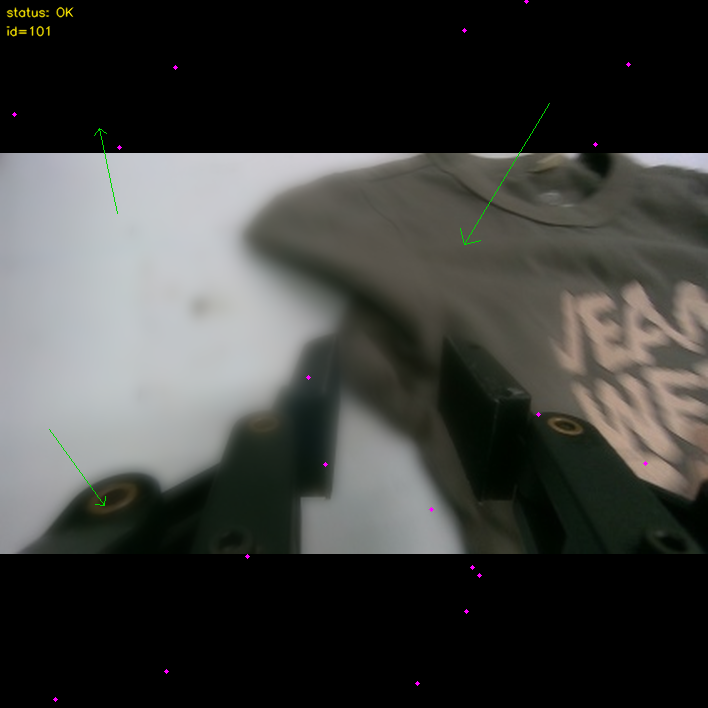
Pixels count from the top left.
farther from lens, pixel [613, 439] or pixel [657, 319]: pixel [657, 319]
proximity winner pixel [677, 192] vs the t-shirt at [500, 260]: t-shirt at [500, 260]
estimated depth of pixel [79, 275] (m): 0.152
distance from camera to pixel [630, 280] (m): 0.197
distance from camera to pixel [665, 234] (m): 0.223
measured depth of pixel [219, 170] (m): 0.203
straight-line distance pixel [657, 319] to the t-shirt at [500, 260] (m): 0.085
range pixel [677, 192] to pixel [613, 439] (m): 0.205
